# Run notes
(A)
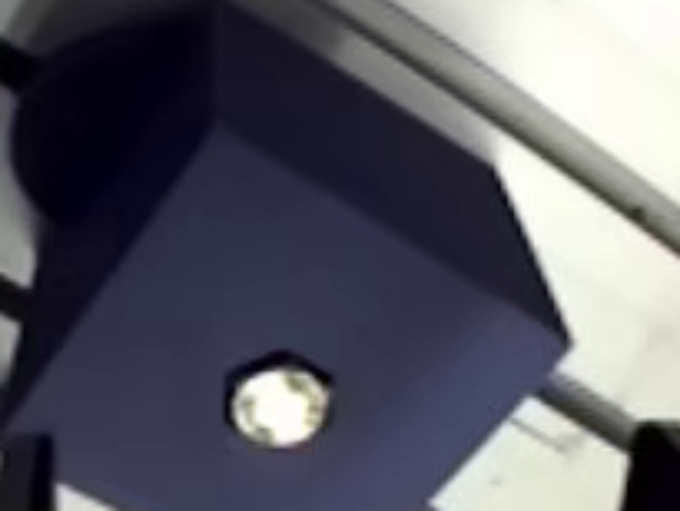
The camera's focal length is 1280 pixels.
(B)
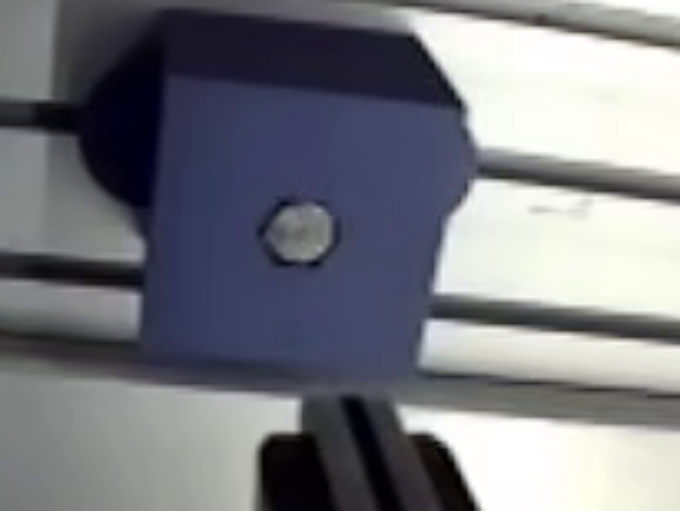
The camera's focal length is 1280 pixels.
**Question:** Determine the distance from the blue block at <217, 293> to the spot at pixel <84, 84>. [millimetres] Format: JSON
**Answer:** {"value_mm": 86}

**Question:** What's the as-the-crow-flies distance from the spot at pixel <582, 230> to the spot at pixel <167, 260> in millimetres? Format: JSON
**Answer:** {"value_mm": 150}

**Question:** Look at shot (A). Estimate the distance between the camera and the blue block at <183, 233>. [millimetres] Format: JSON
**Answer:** {"value_mm": 202}

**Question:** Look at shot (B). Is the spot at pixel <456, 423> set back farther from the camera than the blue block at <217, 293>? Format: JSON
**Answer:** {"value": true}

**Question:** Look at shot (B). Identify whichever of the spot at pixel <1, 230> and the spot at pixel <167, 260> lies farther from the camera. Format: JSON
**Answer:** {"value": "spot at pixel <1, 230>"}

